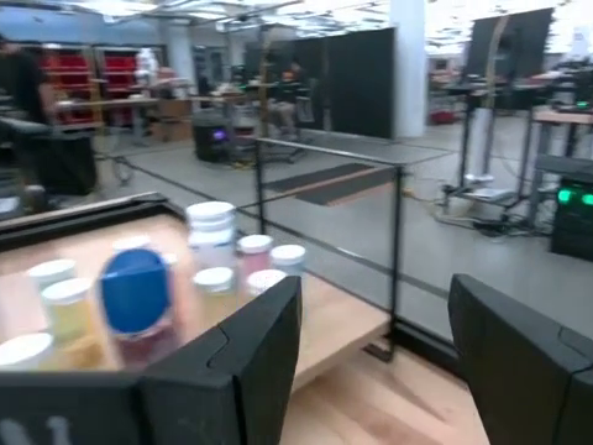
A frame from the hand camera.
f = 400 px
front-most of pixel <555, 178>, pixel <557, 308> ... pixel <557, 308>
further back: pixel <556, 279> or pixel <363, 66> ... pixel <363, 66>
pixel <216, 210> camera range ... 0.38 metres
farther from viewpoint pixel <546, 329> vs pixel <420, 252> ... pixel <420, 252>
